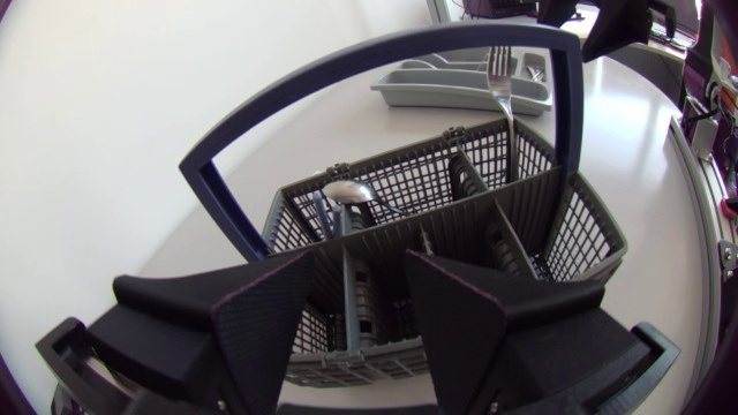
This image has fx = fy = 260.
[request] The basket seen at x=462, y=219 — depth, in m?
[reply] 0.153 m
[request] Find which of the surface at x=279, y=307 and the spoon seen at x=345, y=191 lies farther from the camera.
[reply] the spoon seen at x=345, y=191
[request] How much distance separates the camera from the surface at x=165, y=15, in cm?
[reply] 36.3 cm
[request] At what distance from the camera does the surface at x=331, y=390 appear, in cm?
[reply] 18.3 cm
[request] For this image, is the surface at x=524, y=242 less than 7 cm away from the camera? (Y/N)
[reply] N
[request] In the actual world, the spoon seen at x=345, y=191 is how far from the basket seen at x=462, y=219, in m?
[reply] 0.090 m
